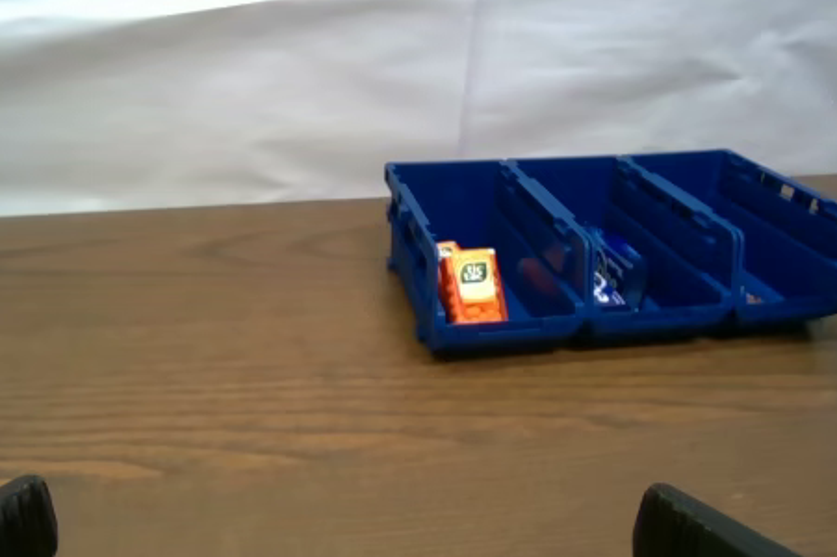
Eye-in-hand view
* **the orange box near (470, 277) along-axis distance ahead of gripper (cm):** 29.8
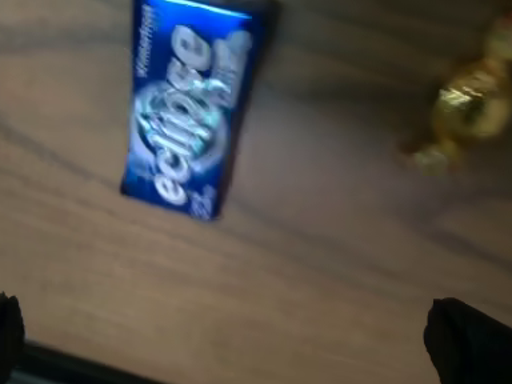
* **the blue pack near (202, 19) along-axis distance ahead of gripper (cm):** 5.0
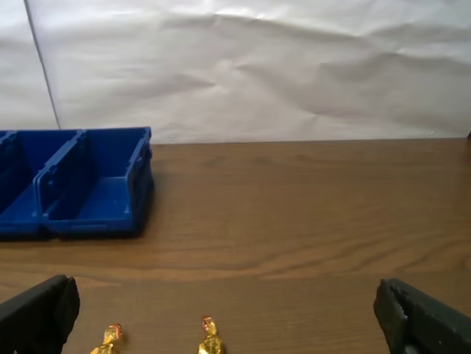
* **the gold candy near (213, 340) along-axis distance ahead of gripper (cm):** 9.0
